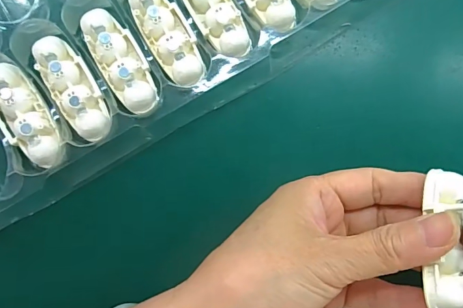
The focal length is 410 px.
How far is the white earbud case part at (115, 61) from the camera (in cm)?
22.9
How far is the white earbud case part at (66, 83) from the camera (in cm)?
22.8
